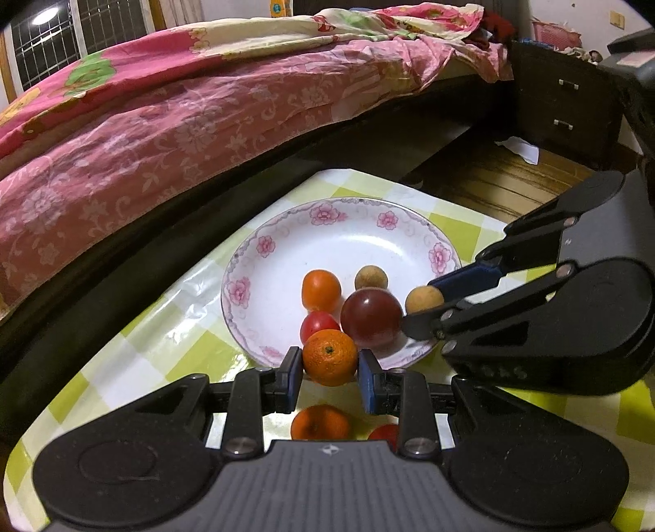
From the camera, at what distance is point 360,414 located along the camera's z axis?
18.4 centimetres

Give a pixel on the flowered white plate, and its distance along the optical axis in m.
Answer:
(246, 262), 0.252 m

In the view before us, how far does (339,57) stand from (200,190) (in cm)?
27.8

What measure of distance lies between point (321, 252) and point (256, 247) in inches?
2.30

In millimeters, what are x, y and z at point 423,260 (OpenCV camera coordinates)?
(80, -19, 246)

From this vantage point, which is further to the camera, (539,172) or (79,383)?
(539,172)

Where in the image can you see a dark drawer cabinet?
[565,106]

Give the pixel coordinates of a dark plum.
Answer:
[371, 317]

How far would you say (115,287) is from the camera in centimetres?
23.2

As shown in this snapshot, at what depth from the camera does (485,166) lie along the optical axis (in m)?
0.930

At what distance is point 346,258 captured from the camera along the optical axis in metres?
0.268

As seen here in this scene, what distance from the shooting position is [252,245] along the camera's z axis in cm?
26.1

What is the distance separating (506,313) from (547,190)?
1038 mm

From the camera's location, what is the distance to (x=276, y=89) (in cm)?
29.2

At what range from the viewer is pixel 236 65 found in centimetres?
27.6

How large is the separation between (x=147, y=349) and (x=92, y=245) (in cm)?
10.7

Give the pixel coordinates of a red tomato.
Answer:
(316, 323)

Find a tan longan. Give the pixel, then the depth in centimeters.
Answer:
[371,278], 22.3 centimeters

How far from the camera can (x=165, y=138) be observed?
0.755 ft

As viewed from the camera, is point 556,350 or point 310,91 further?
point 310,91

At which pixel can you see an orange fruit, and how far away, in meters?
[321,289], 0.218 meters

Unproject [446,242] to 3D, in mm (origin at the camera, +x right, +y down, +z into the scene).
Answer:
(94, -33, 231)

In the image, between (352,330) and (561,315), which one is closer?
(561,315)
